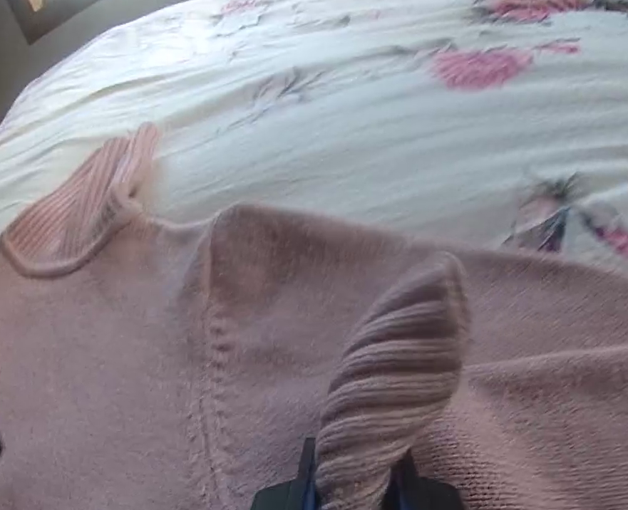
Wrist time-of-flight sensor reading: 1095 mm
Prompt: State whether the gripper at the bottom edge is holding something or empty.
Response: The gripper is holding a ribbed part of the knitted garment.

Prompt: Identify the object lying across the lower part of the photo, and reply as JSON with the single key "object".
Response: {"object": "pink knitted sweater"}

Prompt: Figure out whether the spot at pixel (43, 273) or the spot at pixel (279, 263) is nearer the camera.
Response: The spot at pixel (279, 263).

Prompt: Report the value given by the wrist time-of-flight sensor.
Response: 1095 mm

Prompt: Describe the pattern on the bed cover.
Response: It is white or cream with pink flowers and greyish leaves.

